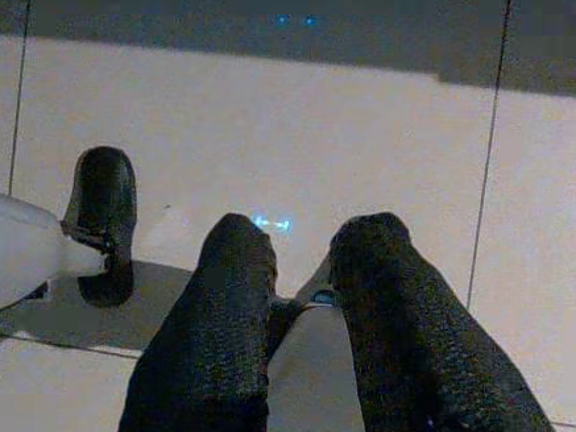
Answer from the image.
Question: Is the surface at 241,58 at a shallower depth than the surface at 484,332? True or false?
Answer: false

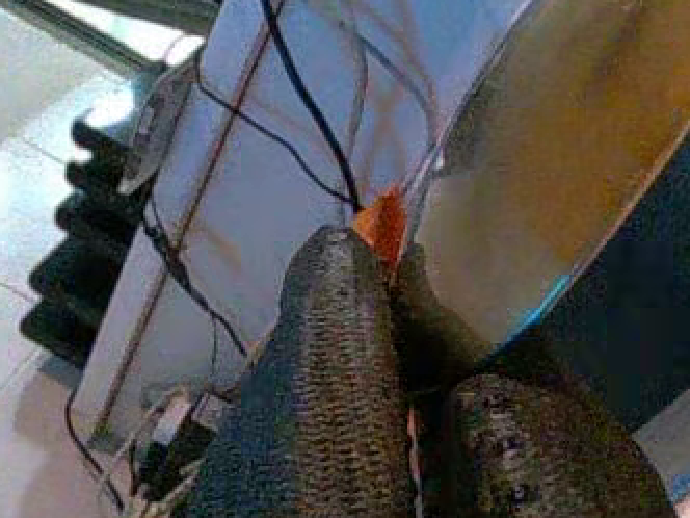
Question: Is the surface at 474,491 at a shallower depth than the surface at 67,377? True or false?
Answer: true

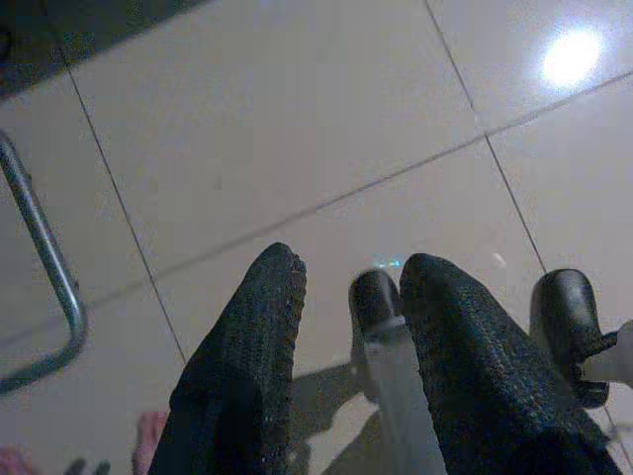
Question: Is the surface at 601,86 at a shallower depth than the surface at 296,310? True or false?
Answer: false

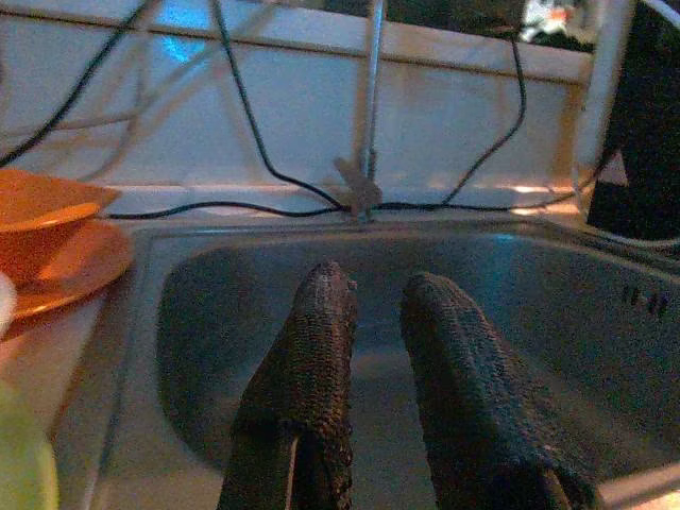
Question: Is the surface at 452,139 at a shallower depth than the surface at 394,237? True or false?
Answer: false

